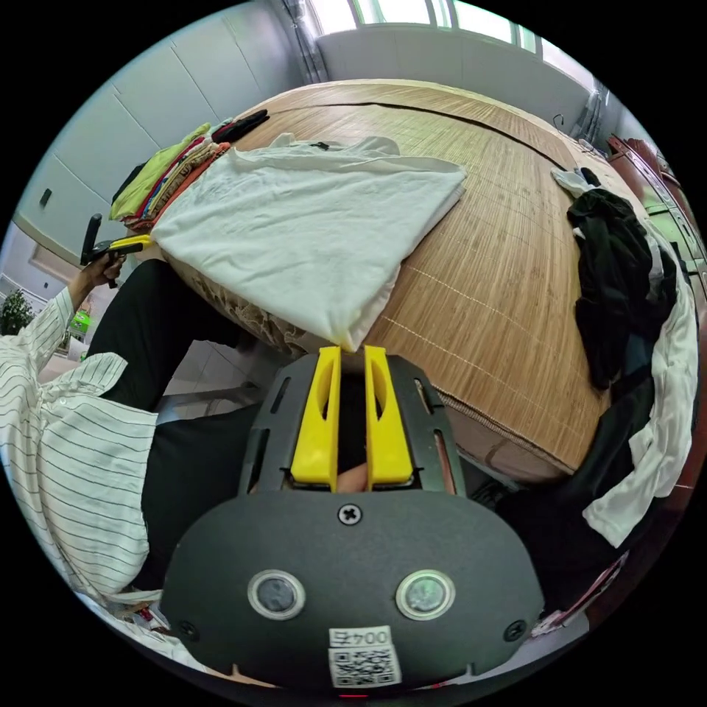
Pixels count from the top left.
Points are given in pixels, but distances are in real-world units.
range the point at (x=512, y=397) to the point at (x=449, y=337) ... 9.3 cm
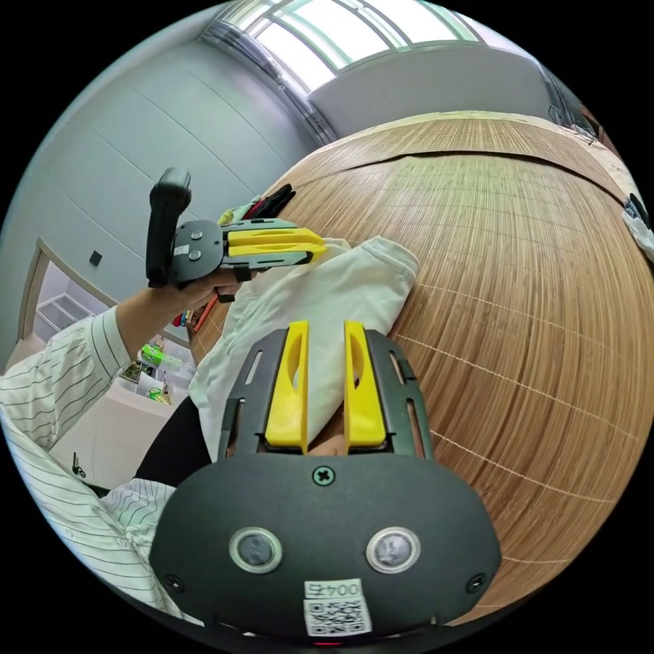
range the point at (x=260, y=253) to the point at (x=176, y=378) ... 349.7 cm
